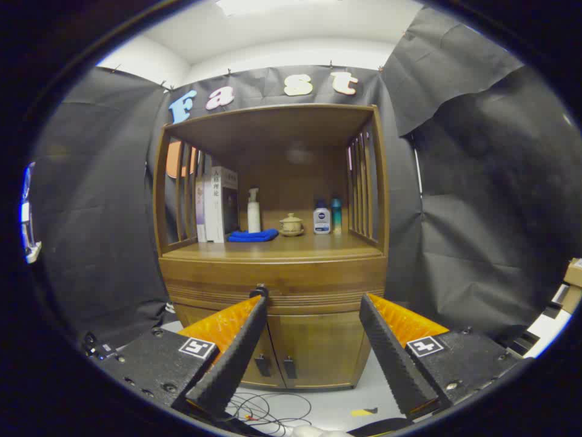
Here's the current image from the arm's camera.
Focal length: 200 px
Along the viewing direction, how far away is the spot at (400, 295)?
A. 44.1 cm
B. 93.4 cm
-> B. 93.4 cm
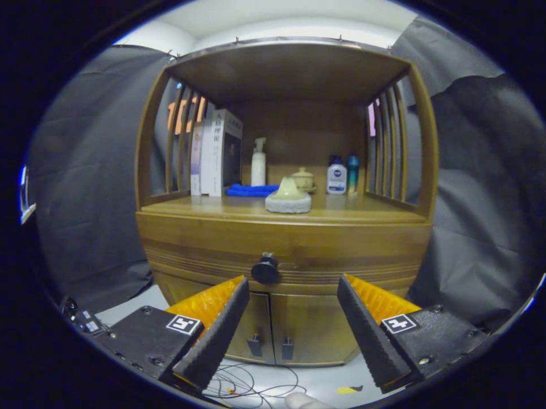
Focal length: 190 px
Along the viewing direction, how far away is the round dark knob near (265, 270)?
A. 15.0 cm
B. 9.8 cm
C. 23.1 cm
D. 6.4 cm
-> C. 23.1 cm
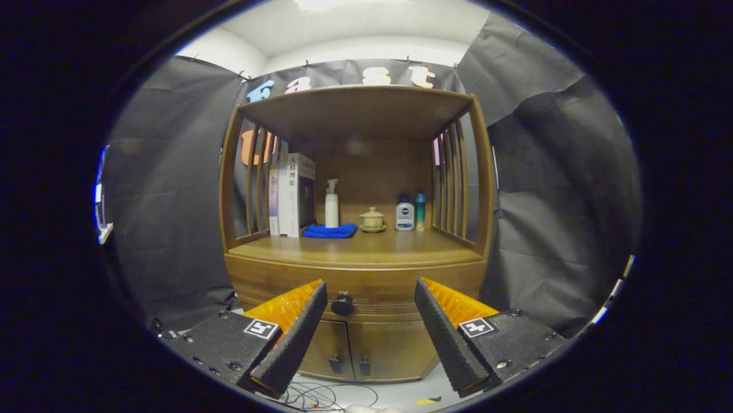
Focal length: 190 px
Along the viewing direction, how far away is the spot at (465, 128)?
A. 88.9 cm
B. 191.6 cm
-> A. 88.9 cm
